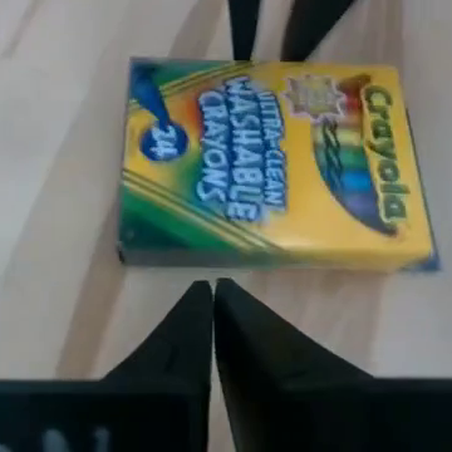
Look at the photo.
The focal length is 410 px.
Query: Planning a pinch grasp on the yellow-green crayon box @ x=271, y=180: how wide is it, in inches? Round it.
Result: 4
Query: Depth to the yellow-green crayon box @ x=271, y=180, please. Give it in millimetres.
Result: 125
